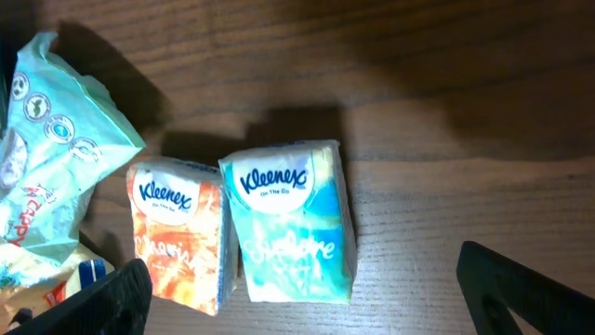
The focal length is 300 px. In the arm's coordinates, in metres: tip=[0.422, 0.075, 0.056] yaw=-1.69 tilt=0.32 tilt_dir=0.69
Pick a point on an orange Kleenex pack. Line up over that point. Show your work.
Orange Kleenex pack: at (177, 232)
Spot straight below the gripper: (313, 232)
Gap right in the picture: about -0.067 m
Gap up in the picture: about -0.008 m
Picture right, in the arm's axes = (cos(yaw), sin(yaw)) = (cos(-1.69), sin(-1.69)) = (-0.119, -0.993)
Picture up, in the arm's axes = (-sin(yaw), cos(yaw)) = (0.993, -0.119)
Move = gap right * picture right + gap up * picture up = -0.067 * (-0.119, -0.993) + (-0.008) * (0.993, -0.119) = (0.000, 0.067) m
New position = tip + move = (0.422, 0.075) + (0.000, 0.067) = (0.422, 0.142) m
Distance to move = sqrt(0.000^2 + 0.067^2) = 0.067 m
Lined up before the move (within 0.02 m)? 0.067 >= 0.02, so no
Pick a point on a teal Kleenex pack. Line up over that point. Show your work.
Teal Kleenex pack: at (293, 223)
Spot straight below the gripper: (313, 232)
Gap right in the picture: about -0.008 m
Gap up in the picture: about 0.003 m
Picture right, in the arm's axes = (cos(yaw), sin(yaw)) = (cos(-1.69), sin(-1.69)) = (-0.119, -0.993)
Picture up, in the arm's axes = (-sin(yaw), cos(yaw)) = (0.993, -0.119)
Move = gap right * picture right + gap up * picture up = -0.008 * (-0.119, -0.993) + 0.003 * (0.993, -0.119) = (0.004, 0.008) m
New position = tip + move = (0.422, 0.075) + (0.004, 0.008) = (0.426, 0.083) m
Distance to move = sqrt(0.004^2 + 0.008^2) = 0.009 m
Lined up before the move (within 0.02 m)? 0.009 < 0.02, so yes
